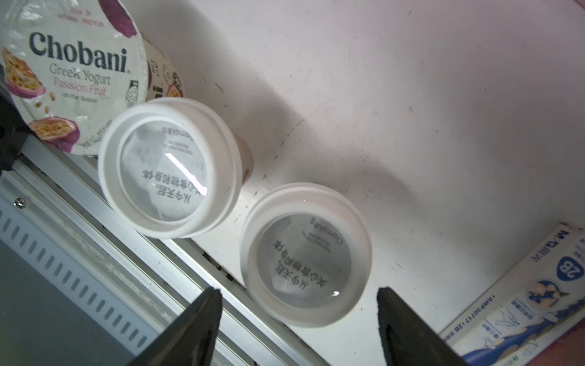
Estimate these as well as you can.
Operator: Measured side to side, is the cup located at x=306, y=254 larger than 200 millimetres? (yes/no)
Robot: No
